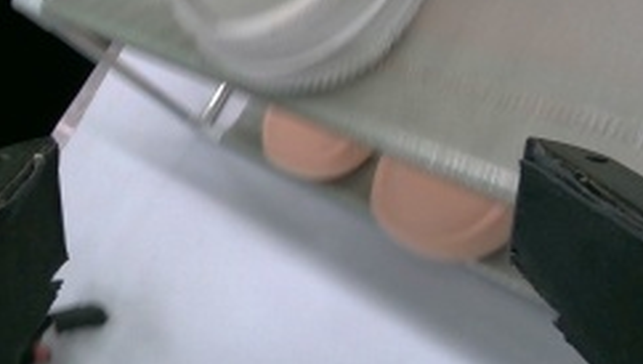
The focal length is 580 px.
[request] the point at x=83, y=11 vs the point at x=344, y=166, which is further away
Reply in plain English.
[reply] Comparing the point at x=83, y=11 with the point at x=344, y=166, the object at greater depth is the point at x=344, y=166.
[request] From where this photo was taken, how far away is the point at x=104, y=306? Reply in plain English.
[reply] The point at x=104, y=306 has a depth from the camera of 17.7 in.
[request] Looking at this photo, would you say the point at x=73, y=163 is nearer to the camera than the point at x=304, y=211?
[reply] no
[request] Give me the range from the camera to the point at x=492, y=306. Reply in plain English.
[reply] The point at x=492, y=306 has a depth from the camera of 13.0 in.
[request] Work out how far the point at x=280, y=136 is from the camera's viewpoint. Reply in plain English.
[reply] Along the camera's viewing axis, the point at x=280, y=136 is 15.5 in out.
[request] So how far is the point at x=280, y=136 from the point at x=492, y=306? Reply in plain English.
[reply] The distance of the point at x=280, y=136 from the point at x=492, y=306 is about 6.5 in.
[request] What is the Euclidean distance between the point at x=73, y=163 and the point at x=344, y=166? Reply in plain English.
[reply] The distance of the point at x=73, y=163 from the point at x=344, y=166 is about 11.6 in.
